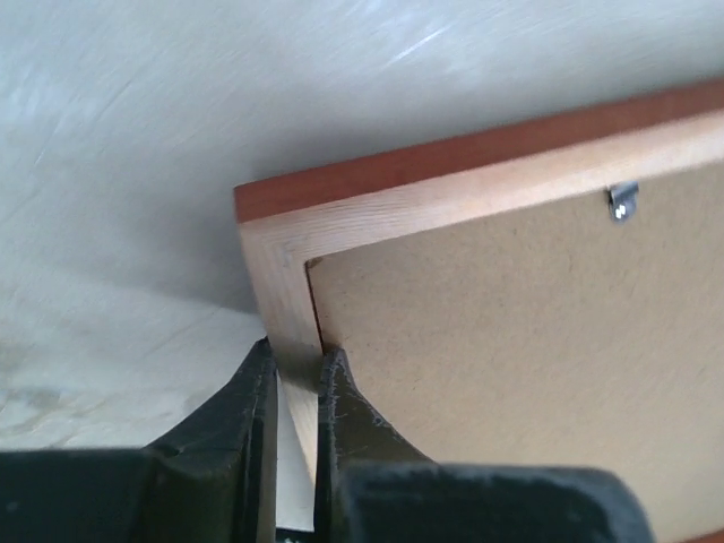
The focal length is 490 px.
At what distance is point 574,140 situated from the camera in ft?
0.41

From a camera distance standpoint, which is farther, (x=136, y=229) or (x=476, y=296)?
(x=476, y=296)

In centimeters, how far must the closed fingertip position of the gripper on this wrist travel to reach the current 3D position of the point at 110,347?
6.3

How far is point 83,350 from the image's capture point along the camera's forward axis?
0.15m

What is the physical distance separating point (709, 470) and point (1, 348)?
0.34 meters

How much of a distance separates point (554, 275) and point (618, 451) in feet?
0.43

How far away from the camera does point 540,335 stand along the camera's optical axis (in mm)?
176

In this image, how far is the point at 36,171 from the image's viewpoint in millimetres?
115

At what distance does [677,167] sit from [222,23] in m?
0.12

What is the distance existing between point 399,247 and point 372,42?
0.05m

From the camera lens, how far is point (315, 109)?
12.4 cm

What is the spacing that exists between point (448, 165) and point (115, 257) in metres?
0.09

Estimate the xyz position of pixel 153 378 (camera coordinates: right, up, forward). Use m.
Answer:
(-0.072, -0.037, 0.161)

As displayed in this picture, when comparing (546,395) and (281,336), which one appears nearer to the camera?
(281,336)

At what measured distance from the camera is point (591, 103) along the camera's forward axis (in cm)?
14.4

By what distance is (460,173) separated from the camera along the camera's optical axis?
0.395 feet

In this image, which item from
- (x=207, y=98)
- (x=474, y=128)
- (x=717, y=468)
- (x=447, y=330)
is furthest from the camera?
(x=717, y=468)

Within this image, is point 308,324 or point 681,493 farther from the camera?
point 681,493

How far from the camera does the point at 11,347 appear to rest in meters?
0.14

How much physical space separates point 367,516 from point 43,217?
12.7cm

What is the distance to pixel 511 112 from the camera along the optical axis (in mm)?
139

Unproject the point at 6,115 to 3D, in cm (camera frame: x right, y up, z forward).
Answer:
(-8.3, 3.6, 10.6)

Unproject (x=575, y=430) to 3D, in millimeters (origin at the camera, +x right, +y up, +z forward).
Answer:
(94, -70, 219)

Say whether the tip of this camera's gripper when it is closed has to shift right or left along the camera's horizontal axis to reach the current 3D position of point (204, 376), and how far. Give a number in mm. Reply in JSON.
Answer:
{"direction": "left", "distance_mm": 38}

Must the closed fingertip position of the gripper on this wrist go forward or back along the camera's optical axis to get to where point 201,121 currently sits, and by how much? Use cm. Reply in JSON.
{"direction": "back", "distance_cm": 2.8}

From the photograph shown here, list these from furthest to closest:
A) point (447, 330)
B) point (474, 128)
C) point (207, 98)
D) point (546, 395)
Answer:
point (546, 395) → point (447, 330) → point (474, 128) → point (207, 98)

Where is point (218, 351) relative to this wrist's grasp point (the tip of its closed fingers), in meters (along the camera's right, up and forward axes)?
(-0.031, -0.001, 0.014)
